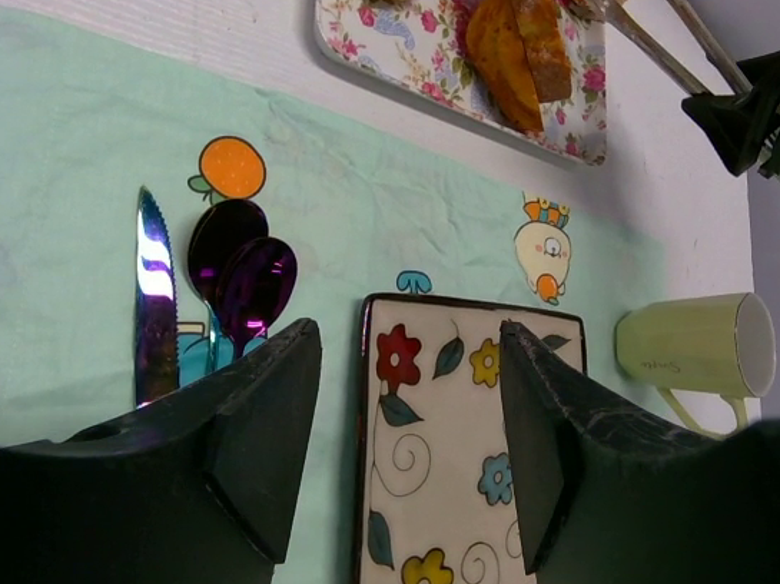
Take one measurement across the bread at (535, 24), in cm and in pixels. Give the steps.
Actual size ≈ 2.8 cm
Edges: (518, 31), (558, 15)
Size in pixels = sqrt((558 - 518)^2 + (31 - 15)^2) = 43 px
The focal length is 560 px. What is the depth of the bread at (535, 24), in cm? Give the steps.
Distance from the camera = focal length * actual size / size in pixels = 560 * 2.8 / 43 = 36.5 cm
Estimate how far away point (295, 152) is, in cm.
32.0
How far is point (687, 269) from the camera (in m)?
0.622
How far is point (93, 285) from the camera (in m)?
0.249
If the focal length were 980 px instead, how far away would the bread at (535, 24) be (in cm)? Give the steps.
Distance from the camera = focal length * actual size / size in pixels = 980 * 2.8 / 43 = 63.8 cm
